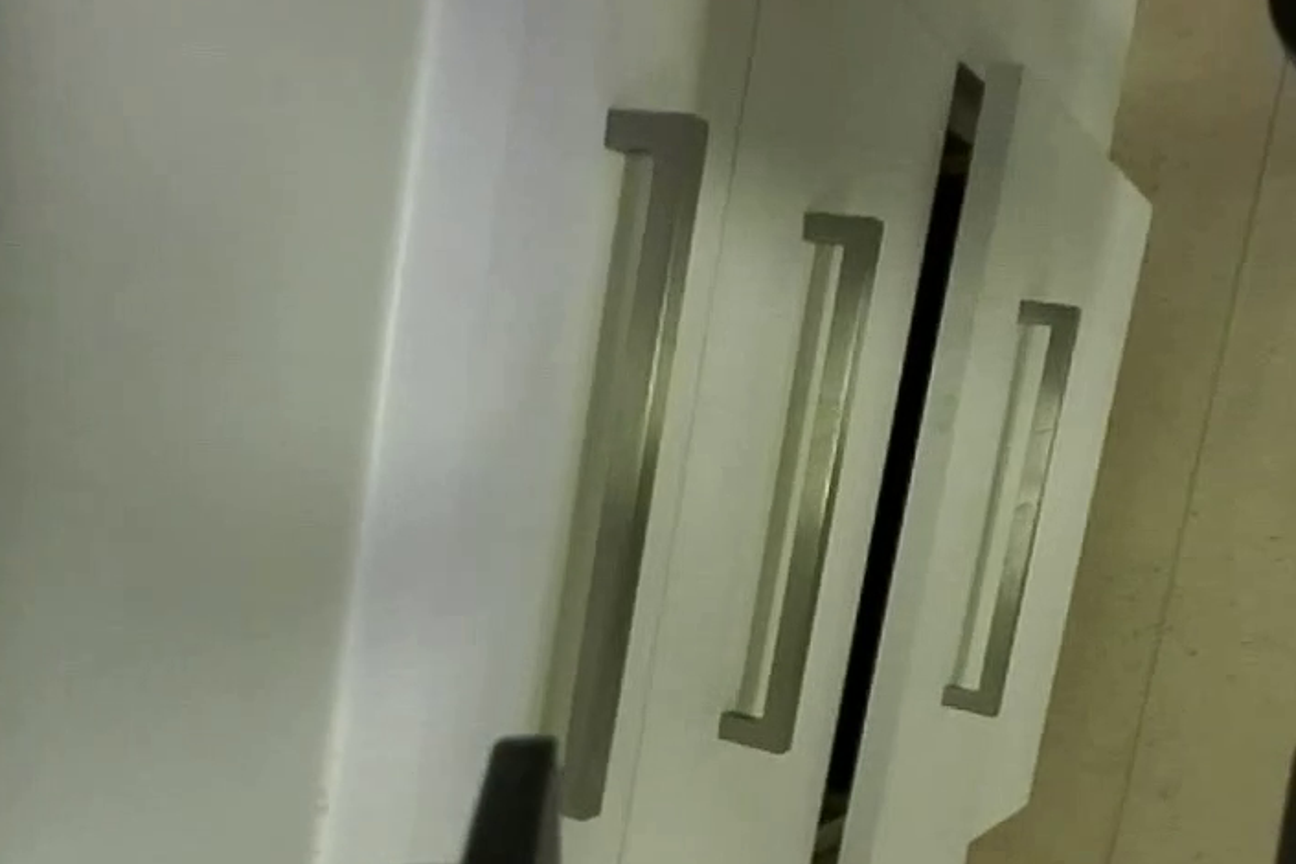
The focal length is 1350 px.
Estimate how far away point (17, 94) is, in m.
0.420
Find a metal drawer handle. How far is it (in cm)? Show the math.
Pixel: (657, 136)
Opposite edges: (588, 816), (659, 112)
Size in the image = sqrt((659 - 588)^2 + (816 - 112)^2) = 708 px
True size: about 23.4 cm
Depth = focal length * true size / size in the image = 1350 * 23.4 / 708 = 44.6 cm
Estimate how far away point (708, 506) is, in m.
0.558
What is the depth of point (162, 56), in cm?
38.7
